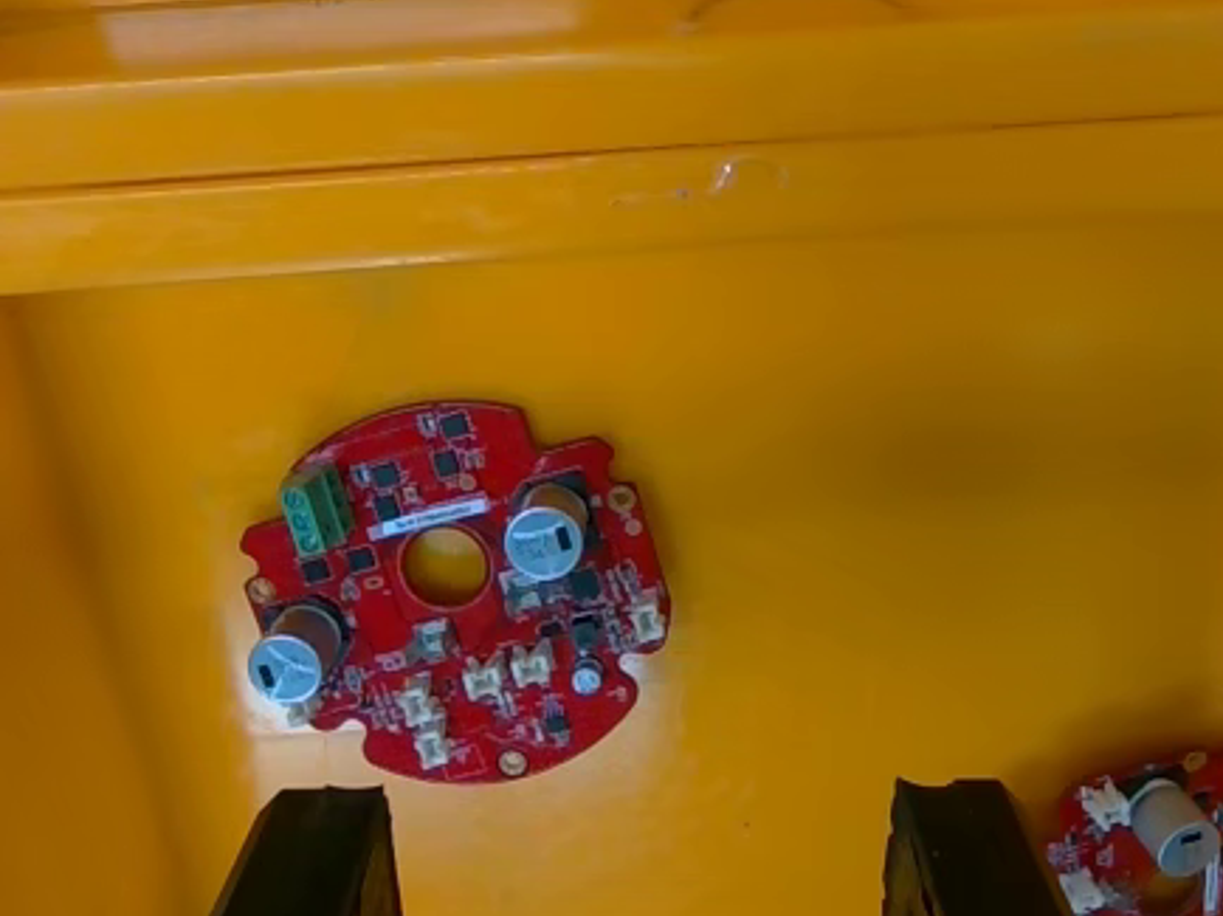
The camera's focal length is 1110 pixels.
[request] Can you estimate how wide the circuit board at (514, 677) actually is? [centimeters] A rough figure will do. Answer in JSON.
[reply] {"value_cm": 7}
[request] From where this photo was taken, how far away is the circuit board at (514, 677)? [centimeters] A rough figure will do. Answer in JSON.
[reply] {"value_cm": 25}
